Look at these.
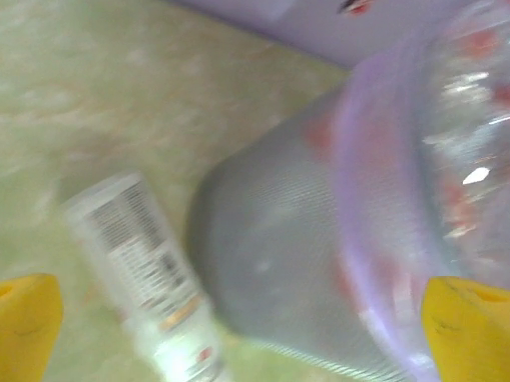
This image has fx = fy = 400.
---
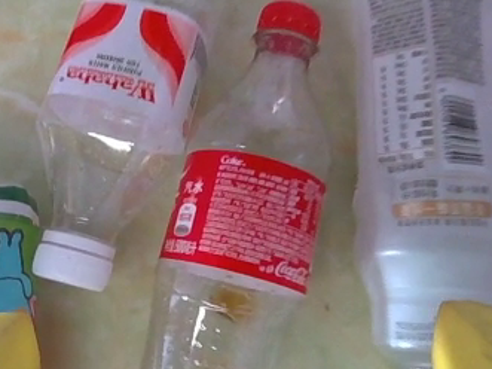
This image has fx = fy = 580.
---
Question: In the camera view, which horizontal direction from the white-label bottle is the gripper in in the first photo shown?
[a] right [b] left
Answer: a

